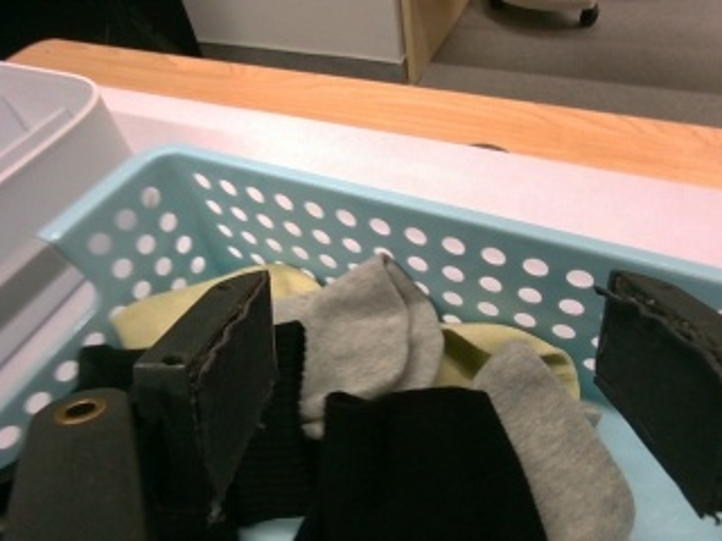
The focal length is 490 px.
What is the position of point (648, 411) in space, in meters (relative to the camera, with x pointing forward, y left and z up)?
(0.082, -0.050, -0.025)

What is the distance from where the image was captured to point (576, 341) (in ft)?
0.598

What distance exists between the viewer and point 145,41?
4.791 feet

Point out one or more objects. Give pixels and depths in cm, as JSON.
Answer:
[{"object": "folded black sock", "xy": [425, 463], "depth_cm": 14.0}]

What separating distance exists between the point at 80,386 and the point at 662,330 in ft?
0.672

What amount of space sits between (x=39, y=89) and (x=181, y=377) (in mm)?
333

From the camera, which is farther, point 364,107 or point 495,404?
point 364,107

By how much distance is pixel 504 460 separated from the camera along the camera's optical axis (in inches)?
5.59

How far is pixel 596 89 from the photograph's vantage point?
1.329 metres

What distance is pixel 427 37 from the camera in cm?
147.6

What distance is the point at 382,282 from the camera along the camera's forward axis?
199 mm

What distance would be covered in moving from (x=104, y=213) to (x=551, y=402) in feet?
0.616

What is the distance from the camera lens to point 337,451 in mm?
142

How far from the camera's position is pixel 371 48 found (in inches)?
57.44

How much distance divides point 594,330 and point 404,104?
278mm

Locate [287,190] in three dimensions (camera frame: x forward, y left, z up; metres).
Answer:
(0.201, 0.029, 0.032)

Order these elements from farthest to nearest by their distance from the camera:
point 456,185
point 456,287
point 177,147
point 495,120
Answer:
1. point 495,120
2. point 456,185
3. point 177,147
4. point 456,287

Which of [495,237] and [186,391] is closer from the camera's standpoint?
[186,391]
